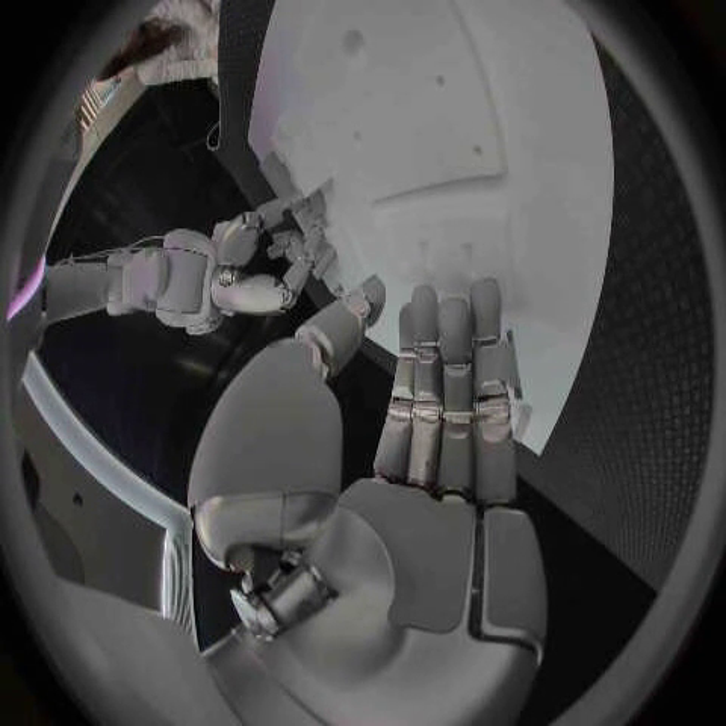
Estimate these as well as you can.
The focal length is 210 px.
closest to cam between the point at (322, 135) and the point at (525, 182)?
the point at (525, 182)

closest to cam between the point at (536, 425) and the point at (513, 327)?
the point at (513, 327)

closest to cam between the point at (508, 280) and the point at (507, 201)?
the point at (507, 201)

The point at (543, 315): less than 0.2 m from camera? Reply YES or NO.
YES

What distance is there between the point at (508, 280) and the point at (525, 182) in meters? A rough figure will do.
approx. 0.05 m

